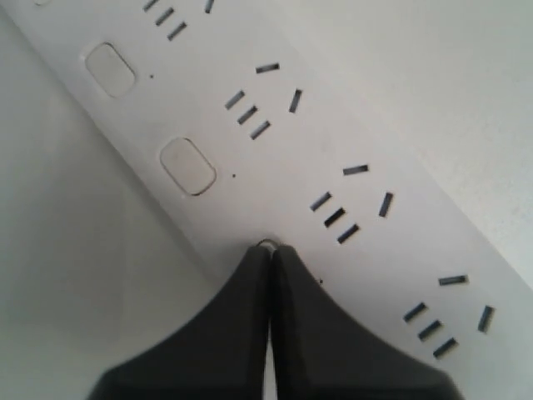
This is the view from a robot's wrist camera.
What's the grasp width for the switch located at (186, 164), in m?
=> 0.012 meters
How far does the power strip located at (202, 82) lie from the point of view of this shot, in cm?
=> 12.9 centimeters
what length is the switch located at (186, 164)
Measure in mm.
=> 19 millimeters
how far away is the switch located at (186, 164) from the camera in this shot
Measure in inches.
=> 5.1 inches
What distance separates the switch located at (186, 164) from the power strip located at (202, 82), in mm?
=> 26 millimeters
